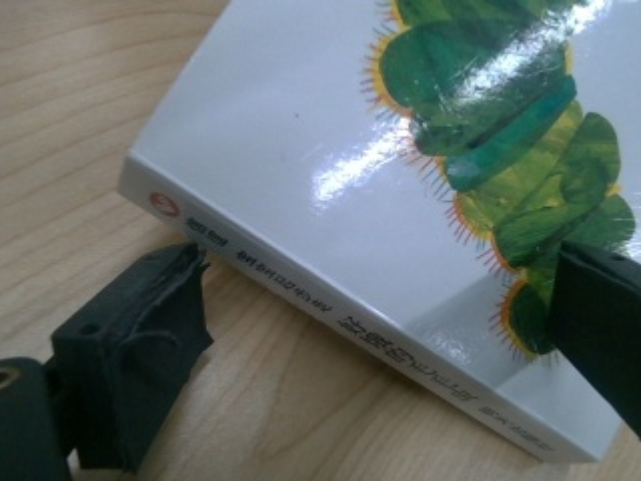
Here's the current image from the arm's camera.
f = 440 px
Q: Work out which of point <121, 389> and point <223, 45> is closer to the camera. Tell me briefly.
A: I'd say point <121, 389>.
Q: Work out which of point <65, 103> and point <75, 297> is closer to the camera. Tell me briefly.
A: I'd say point <75, 297>.
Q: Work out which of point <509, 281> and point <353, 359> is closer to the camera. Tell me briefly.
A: I'd say point <509, 281>.
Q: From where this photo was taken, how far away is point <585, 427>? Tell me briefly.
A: Its depth is about 91 millimetres.
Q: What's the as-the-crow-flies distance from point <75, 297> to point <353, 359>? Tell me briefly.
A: The distance is about 69 millimetres.
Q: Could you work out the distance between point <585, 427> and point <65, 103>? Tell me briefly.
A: Around 157 millimetres, point to point.
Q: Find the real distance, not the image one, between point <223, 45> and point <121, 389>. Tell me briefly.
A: It comes to 64 millimetres.
